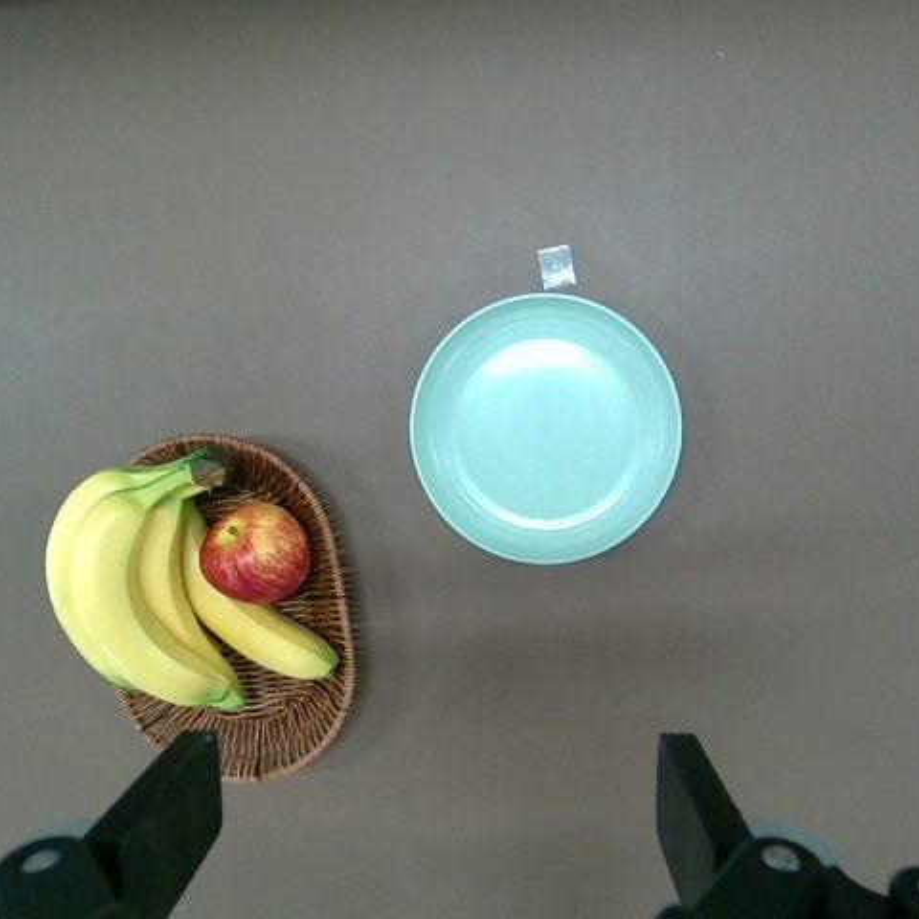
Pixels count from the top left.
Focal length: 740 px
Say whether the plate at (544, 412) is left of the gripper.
No
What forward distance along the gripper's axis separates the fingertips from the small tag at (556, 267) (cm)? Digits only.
40.1
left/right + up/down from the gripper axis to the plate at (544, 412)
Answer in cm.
right: 5.2 and up: 6.9
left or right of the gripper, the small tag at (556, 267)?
right
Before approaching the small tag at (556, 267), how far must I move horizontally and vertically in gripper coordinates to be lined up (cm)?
right: 6.0 and up: 17.6
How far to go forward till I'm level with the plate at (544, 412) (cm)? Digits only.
40.0
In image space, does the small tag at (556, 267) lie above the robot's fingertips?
Yes
